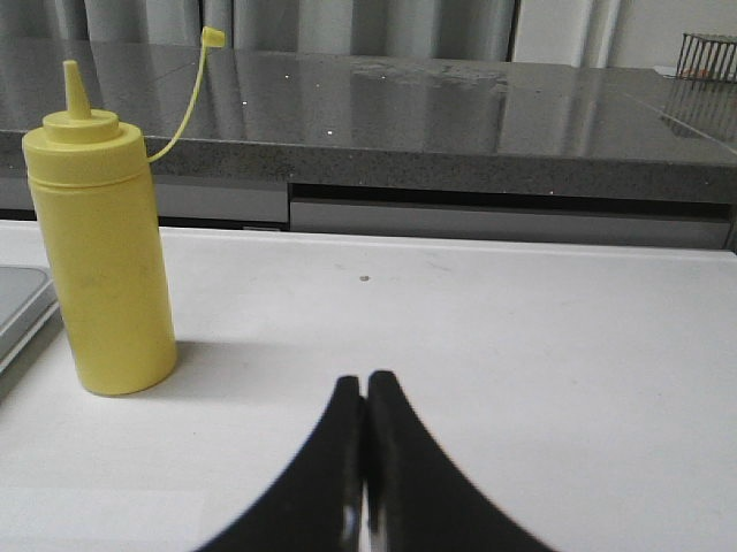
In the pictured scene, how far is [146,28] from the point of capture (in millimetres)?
1105

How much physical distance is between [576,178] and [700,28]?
0.741 meters

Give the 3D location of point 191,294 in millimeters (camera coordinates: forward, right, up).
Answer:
(479, -146, -27)

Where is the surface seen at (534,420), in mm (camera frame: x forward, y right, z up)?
(361, 108, -100)

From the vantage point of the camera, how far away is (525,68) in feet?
3.354

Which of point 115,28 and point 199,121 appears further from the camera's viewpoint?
point 115,28

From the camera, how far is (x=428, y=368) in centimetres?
40.4

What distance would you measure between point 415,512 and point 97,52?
1.093 m

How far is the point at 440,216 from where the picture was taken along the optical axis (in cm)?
59.3

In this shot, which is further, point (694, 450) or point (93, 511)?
point (694, 450)

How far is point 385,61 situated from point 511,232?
1.846 ft

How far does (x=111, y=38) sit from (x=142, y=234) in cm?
96.8

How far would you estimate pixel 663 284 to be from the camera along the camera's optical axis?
526mm

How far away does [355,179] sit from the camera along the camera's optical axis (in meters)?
0.559

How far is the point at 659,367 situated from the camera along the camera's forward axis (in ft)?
1.360

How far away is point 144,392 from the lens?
368mm

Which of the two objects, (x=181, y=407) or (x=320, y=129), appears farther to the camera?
(x=320, y=129)
